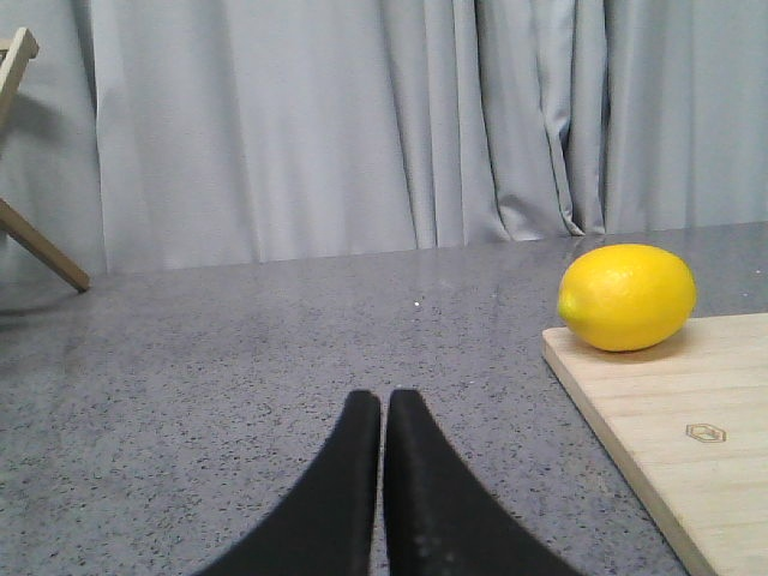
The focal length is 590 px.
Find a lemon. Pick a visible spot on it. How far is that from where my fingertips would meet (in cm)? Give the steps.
Where the fingertips would meet: pixel (382, 432), depth ≈ 11.6 cm
Lemon: pixel (628, 294), depth ≈ 34.0 cm
Ahead = object depth − fingertip depth = 34.0 − 11.6 = 22.4 cm
Right of the fingertips ≈ 14.0 cm
Down from the fingertips ≈ -1.5 cm
Straight-line distance = √(ahead² + right² + down²) = √(22.4² + 14.0² + (-1.5)²) = 26.5 cm
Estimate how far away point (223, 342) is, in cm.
49.0
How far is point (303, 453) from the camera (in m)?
0.325
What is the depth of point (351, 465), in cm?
8.4
